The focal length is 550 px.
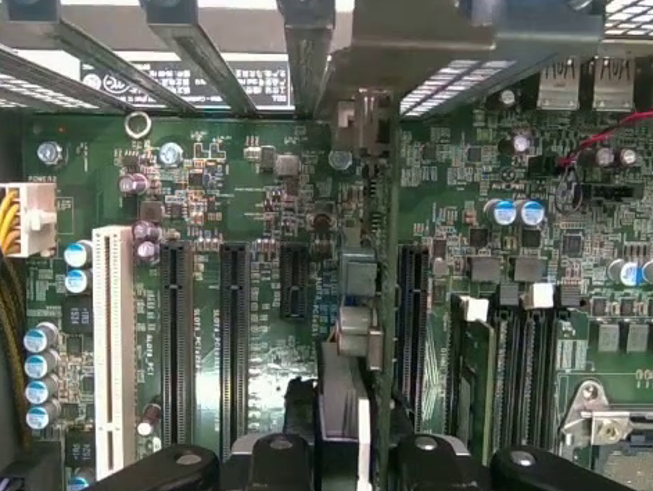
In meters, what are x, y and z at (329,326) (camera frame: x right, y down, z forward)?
(0.001, 0.029, 0.195)

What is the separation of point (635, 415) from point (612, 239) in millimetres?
65

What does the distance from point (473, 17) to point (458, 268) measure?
0.410 feet

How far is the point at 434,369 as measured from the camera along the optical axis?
0.198 m

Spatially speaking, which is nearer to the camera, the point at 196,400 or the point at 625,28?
the point at 625,28

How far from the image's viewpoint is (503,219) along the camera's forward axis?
18.6cm

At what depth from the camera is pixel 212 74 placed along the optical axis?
0.118 metres

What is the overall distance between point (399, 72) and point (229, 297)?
11.3 cm

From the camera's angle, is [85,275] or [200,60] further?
[85,275]

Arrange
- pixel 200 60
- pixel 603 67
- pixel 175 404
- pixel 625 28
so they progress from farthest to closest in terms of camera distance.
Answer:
pixel 175 404 → pixel 603 67 → pixel 625 28 → pixel 200 60

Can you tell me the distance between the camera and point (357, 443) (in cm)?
11.4

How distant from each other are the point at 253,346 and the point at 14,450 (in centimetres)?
9.4

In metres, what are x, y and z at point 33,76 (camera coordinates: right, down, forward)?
(-0.067, -0.039, 0.122)

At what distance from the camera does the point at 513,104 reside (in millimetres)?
182

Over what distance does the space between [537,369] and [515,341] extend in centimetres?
1.3

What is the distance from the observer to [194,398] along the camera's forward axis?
0.638ft

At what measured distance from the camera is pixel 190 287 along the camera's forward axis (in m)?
0.190

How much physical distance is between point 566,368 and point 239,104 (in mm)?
148

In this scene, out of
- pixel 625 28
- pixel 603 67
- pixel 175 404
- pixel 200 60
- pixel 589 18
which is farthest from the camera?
pixel 175 404

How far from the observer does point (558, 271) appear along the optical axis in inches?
7.72

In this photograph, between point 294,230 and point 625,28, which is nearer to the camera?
point 625,28

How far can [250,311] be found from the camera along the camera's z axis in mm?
193

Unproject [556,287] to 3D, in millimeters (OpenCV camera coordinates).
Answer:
(76, 14, 181)
